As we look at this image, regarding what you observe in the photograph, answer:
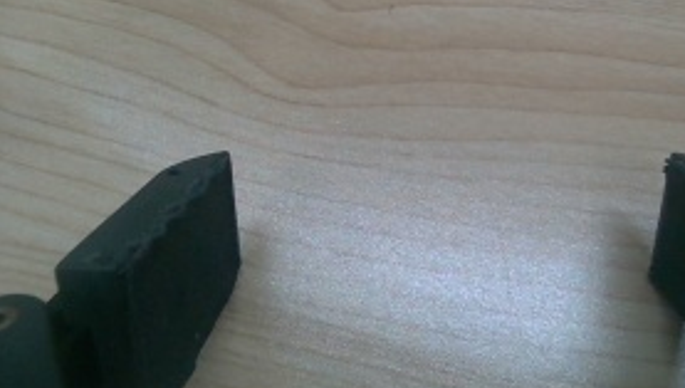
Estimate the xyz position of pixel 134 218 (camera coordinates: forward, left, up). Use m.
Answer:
(0.073, 0.027, -0.003)

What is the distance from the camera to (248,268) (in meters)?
0.108

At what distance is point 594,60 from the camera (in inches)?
4.73

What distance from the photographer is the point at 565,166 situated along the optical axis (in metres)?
0.110

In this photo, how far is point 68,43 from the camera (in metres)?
0.136

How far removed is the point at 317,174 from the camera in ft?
0.377

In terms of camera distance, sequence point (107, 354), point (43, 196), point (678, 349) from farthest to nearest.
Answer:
point (43, 196) → point (678, 349) → point (107, 354)

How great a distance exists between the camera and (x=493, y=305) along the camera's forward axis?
0.100m

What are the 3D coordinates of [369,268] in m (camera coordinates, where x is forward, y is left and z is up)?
(0.105, -0.006, -0.014)

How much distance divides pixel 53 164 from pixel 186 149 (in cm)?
2.8

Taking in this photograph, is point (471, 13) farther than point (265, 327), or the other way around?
point (471, 13)

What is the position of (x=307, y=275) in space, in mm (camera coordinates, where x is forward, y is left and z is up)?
(106, 6, -16)

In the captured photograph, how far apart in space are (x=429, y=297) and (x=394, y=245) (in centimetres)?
1.2

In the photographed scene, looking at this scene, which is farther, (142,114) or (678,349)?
(142,114)

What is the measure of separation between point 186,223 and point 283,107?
0.053 metres

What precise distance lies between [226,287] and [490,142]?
6.1cm

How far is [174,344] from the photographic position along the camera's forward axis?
74 mm

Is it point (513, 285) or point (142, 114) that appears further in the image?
point (142, 114)

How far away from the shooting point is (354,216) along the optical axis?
0.362 ft

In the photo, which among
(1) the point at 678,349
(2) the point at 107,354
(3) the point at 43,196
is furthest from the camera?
(3) the point at 43,196

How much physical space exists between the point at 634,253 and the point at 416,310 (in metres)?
0.044

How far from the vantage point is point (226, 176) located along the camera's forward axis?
0.087 meters

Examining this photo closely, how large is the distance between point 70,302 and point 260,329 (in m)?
0.043
